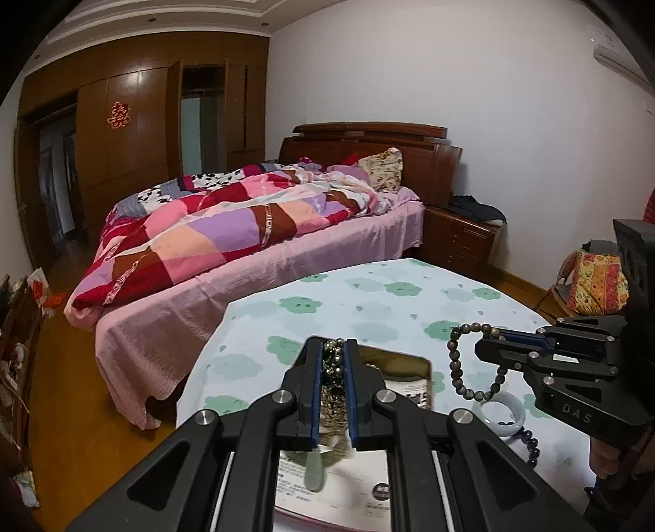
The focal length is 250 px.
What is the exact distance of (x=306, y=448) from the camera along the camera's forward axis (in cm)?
6.6

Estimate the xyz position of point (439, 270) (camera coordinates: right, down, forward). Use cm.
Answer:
(23.7, -2.6, 51.2)

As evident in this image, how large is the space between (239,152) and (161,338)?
304.8 centimetres

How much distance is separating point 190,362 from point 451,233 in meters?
1.62

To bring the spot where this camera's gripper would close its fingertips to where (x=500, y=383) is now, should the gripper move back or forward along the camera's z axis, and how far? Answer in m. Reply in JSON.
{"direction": "forward", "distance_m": 0.019}

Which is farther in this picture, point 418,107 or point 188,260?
point 418,107

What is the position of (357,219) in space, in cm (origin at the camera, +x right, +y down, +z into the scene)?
(14.1, -32.7, 129.6)

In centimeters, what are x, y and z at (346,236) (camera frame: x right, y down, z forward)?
(7.3, -20.9, 115.1)

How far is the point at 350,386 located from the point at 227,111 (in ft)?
11.53

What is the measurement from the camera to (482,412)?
0.762 ft

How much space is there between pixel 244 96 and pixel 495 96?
9.668 ft

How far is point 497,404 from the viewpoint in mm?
238

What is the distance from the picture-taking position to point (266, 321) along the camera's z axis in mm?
363

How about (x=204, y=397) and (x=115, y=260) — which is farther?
(x=115, y=260)

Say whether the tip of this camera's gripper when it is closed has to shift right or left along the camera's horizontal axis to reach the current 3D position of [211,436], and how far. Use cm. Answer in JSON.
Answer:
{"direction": "left", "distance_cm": 3.4}

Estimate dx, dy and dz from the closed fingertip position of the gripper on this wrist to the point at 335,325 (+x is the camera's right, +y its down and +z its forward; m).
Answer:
(0.008, 0.029, 0.238)

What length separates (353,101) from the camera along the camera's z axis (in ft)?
6.54

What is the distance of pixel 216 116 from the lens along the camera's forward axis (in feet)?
8.39

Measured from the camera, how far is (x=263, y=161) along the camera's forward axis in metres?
3.26

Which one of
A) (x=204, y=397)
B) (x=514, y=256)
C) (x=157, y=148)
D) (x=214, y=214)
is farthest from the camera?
(x=157, y=148)

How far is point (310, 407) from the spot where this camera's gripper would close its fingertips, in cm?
5.7

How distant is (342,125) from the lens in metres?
2.07

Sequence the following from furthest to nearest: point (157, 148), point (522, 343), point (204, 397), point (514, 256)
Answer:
point (157, 148)
point (514, 256)
point (204, 397)
point (522, 343)

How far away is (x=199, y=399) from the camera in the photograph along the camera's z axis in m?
0.24

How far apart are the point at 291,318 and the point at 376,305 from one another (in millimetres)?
140

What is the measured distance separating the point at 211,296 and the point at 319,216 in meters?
0.64

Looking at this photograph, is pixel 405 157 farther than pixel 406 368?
Yes
